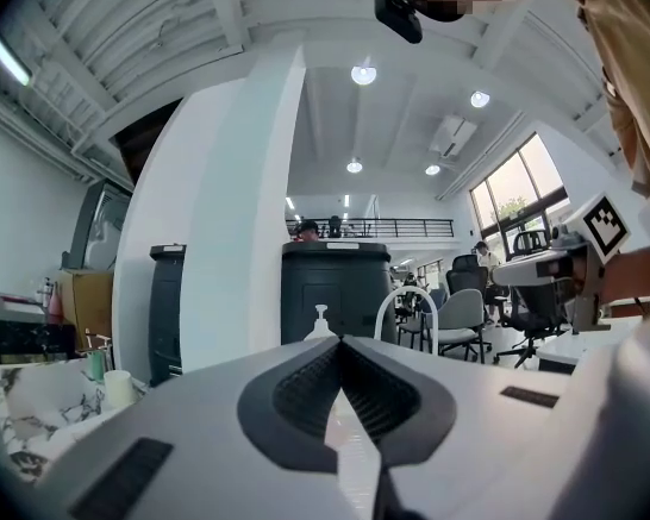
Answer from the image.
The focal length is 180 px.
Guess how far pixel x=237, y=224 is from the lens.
43.6 cm.

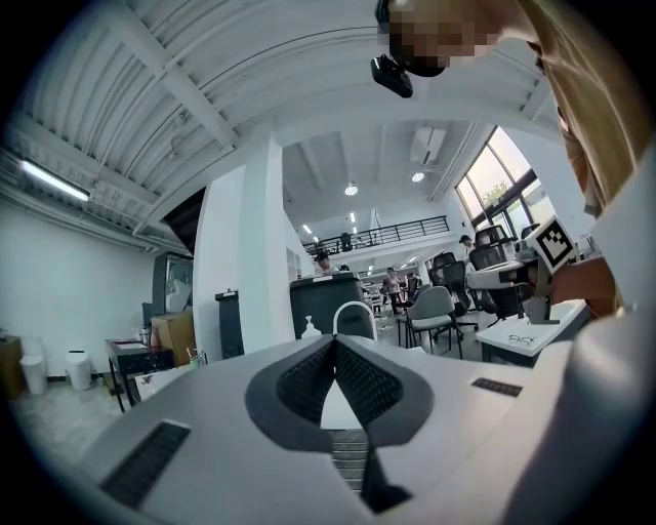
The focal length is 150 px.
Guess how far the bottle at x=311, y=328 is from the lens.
78.7 cm.

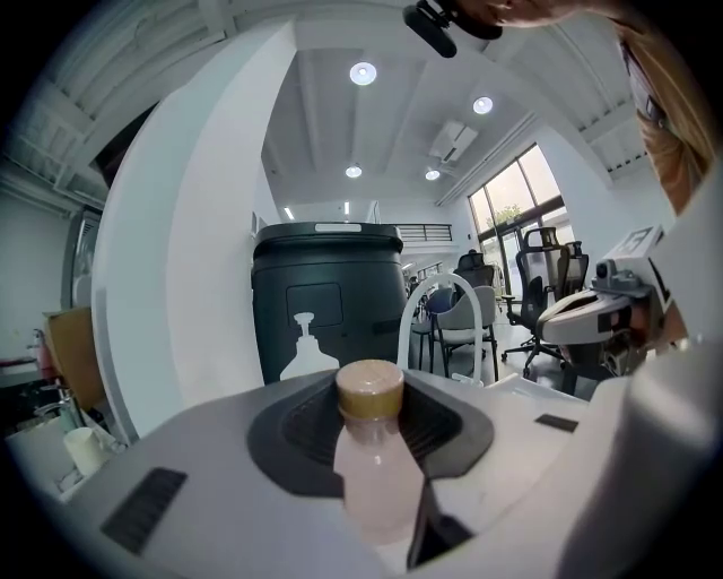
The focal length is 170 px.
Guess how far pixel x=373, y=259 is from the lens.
54.7 cm.

